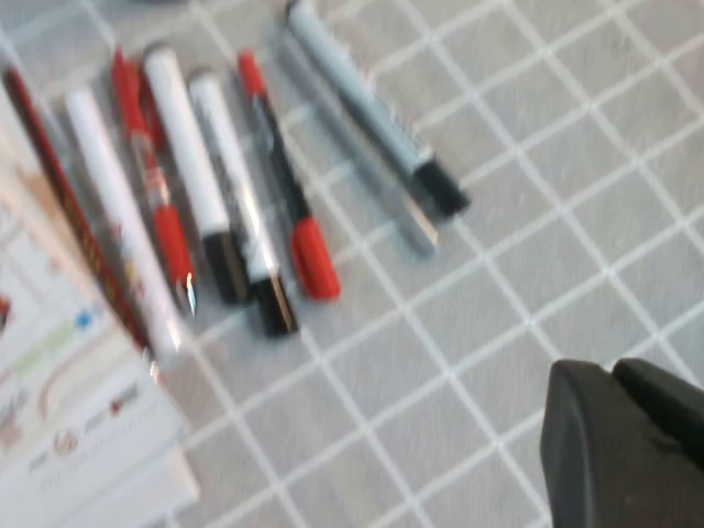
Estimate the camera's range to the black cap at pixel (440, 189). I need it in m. About 0.323 m.
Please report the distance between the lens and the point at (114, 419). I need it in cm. About 29.2 cm.
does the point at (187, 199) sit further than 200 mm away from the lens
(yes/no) Yes.
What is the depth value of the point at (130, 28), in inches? About 13.9 in.
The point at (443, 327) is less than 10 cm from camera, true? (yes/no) No.
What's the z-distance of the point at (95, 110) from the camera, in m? About 0.333 m.
